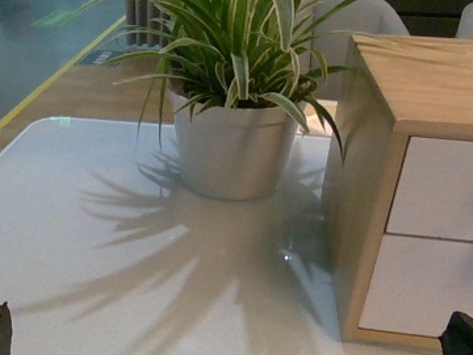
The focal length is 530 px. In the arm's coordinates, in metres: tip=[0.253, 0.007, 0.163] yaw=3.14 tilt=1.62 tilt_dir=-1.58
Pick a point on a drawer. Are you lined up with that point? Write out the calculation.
Drawer: at (463, 187)
Where the gripper would land, going straight down: below the picture
Gap right in the picture: about 0.196 m
Gap up in the picture: about 0.249 m
Picture right, in the arm's axes = (cos(yaw), sin(yaw)) = (cos(3.14), sin(3.14)) = (-1.000, 0.002)
Picture up, in the arm's axes = (-sin(yaw), cos(yaw)) = (-0.002, -1.000)
Move = gap right * picture right + gap up * picture up = 0.196 * (-1.000, 0.002) + 0.249 * (-0.002, -1.000) = (-0.196, -0.249) m
New position = tip + move = (0.253, 0.007) + (-0.196, -0.249) = (0.057, -0.242) m
Distance to move = sqrt((-0.196)^2 + (-0.249)^2) = 0.317 m
Lined up (within 0.02 m)? 0.317 >= 0.02, so no
